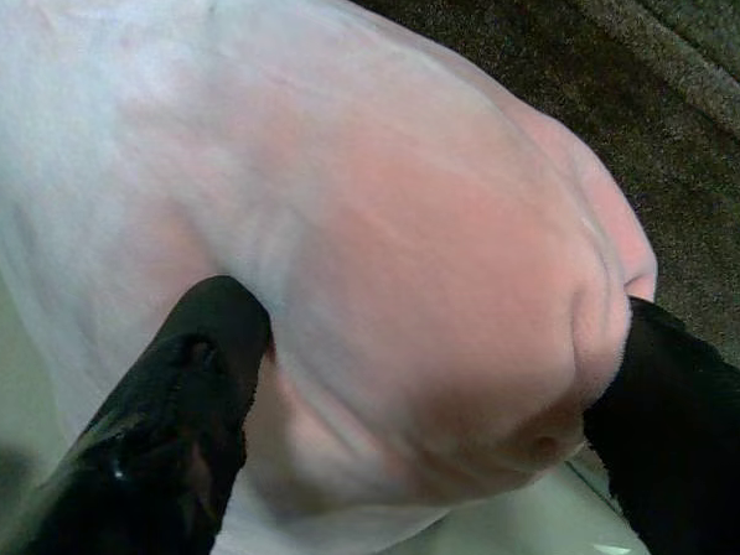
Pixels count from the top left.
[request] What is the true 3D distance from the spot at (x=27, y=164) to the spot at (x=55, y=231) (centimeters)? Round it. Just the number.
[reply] 2
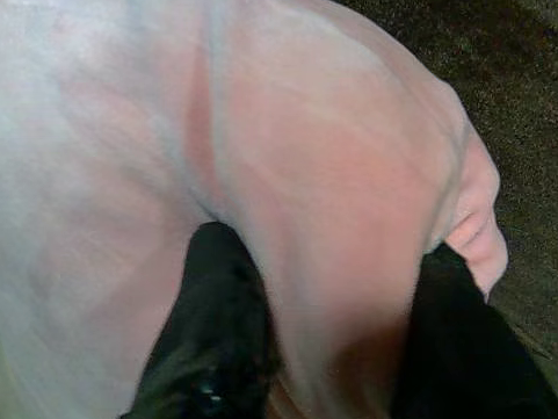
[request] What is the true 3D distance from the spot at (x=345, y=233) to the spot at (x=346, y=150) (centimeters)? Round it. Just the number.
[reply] 1
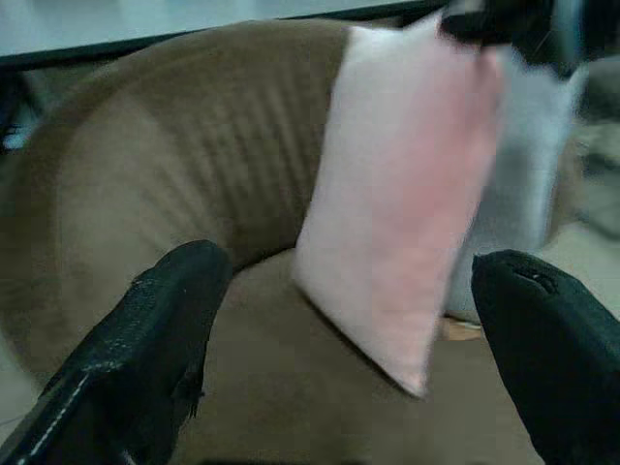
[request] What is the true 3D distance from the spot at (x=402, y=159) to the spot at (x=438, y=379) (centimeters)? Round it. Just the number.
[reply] 31
